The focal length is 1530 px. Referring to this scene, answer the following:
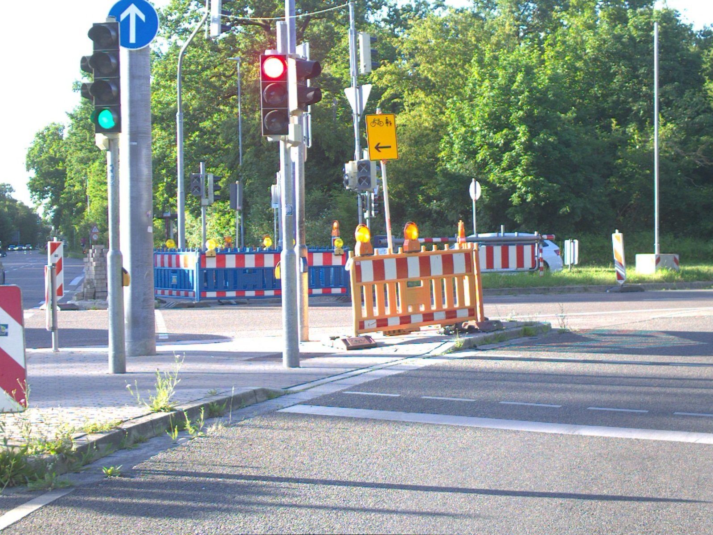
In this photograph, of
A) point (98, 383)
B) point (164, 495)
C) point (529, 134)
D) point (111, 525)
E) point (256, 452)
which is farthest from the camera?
point (529, 134)

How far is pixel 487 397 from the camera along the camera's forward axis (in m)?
13.4

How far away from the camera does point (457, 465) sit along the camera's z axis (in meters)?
9.69

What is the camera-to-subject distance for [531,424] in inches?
463

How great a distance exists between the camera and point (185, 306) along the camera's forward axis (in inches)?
1134

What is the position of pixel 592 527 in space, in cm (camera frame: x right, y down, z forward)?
(120, 132, 783)

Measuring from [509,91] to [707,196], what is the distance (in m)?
10.4

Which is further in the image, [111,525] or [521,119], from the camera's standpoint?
[521,119]

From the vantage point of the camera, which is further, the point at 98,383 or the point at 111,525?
the point at 98,383

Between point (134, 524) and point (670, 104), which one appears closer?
point (134, 524)

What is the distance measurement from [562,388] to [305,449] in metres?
4.75

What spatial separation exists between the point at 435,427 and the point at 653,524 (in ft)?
11.3

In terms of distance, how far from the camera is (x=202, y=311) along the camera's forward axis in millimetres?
27471

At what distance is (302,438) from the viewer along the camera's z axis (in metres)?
10.6

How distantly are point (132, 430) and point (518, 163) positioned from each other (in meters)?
53.1

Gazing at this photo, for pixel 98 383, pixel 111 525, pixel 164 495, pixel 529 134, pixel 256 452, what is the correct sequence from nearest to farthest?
pixel 111 525 → pixel 164 495 → pixel 256 452 → pixel 98 383 → pixel 529 134

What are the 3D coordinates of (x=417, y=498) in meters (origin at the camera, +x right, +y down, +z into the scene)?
(0.34, 1.28, 8.53)

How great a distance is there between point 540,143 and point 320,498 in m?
53.8

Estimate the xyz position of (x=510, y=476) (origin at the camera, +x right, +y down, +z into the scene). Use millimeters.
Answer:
(939, 1263, 9311)

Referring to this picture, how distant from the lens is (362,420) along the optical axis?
1161 centimetres

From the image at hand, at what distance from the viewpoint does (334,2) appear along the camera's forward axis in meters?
78.9

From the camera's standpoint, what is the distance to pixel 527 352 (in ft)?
58.1

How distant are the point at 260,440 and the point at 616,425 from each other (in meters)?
2.97
